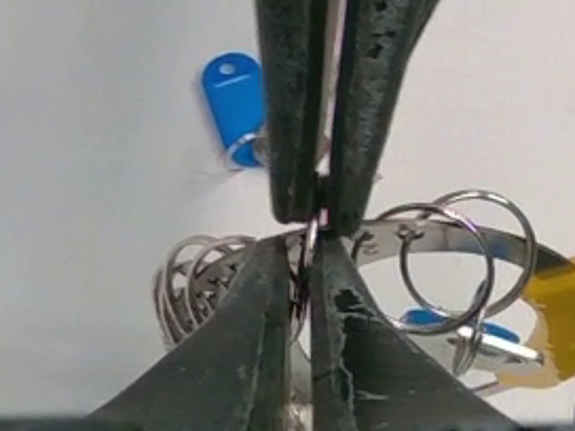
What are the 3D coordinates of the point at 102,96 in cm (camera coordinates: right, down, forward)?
(-6.8, -4.4, 33.4)

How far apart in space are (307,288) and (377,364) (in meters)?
0.032

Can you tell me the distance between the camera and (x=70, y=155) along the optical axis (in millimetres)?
325

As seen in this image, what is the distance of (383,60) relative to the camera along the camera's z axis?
108mm

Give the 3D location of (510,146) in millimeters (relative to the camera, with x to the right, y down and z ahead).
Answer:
(75, -23, 303)

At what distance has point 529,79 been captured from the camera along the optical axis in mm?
314

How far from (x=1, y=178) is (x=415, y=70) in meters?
0.151

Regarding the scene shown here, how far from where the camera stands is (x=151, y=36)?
343mm

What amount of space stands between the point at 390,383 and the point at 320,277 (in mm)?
37

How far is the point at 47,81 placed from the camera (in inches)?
13.39

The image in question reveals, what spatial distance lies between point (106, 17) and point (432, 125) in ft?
0.438

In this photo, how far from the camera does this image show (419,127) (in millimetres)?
311

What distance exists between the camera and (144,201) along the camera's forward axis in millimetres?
312

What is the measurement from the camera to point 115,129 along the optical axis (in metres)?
0.326

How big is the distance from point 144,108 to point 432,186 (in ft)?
0.352

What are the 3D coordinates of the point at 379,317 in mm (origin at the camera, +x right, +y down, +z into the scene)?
(11, 12, 109)

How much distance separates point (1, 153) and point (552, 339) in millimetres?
223

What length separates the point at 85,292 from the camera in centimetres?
30.0
